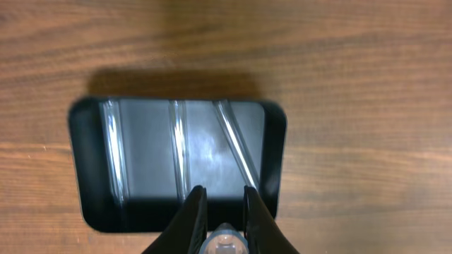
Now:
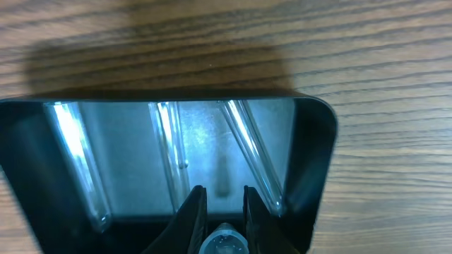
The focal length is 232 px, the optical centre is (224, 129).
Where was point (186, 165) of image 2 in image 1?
[188, 154]
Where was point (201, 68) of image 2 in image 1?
[202, 85]
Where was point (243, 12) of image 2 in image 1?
[229, 52]
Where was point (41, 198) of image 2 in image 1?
[87, 168]
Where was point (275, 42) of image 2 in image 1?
[250, 71]
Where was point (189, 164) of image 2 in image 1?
[190, 153]
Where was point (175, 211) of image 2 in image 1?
[178, 195]
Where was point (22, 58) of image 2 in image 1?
[88, 76]
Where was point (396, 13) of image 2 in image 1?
[325, 55]
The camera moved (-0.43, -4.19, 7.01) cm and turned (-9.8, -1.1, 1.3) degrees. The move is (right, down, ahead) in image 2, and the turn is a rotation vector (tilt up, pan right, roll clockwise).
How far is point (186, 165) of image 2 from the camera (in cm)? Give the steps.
Match in image 1: (188, 154)
Lens distortion: small
With the camera's turn undone = (188, 154) rotated by (9.8, 1.1, -1.3) degrees = (193, 115)
Disparity in y = 115 - 165 = -50 px
Pixels from centre = 115 - 129 = -14 px
Depth = (focal length × move down - pixels from centre × move ahead) / disparity = (232 × (-4.19) - (-14) × 7.01) / (-50) = (-972.08 - (-98.14)) / (-50) = -873.94 / (-50) = 17.5 cm
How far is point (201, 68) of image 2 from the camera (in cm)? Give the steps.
Match in image 1: (202, 85)
Lens distortion: small
With the camera's turn undone = (202, 85) rotated by (9.8, 1.1, -1.3) degrees = (204, 43)
Disparity in y = 43 - 68 = -25 px
Pixels from centre = 43 - 129 = -86 px
Depth = (focal length × move down - pixels from centre × move ahead) / disparity = (232 × (-4.19) - (-86) × 7.01) / (-25) = (-972.08 - (-602.86)) / (-25) = -369.22 / (-25) = 14.8 cm
